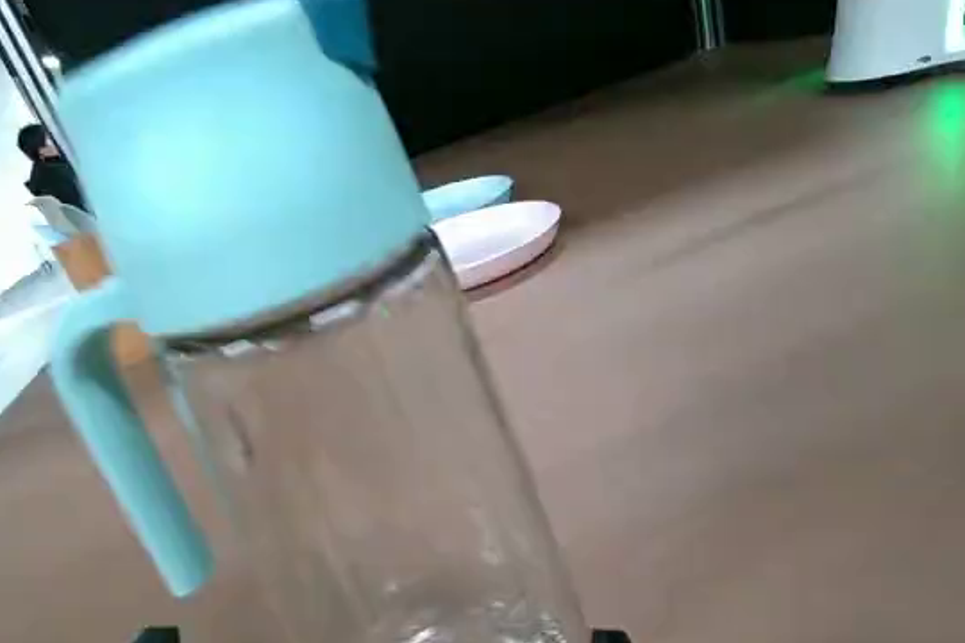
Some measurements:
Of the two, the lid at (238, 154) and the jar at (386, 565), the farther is the jar.
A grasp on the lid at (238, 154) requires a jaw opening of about 5.8 cm.
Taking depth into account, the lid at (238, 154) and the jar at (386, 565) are 8.7 cm apart.
